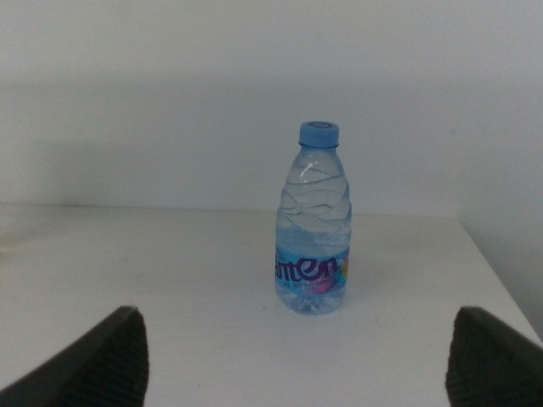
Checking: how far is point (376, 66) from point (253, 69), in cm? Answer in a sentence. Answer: Taking depth into account, point (376, 66) and point (253, 69) are 14.4 cm apart.
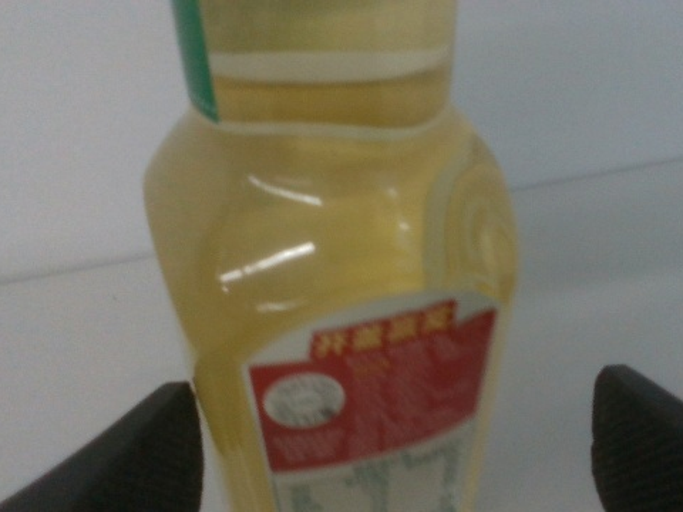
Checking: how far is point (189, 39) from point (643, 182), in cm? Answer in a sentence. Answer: Taking depth into account, point (189, 39) and point (643, 182) are 25.5 cm apart.
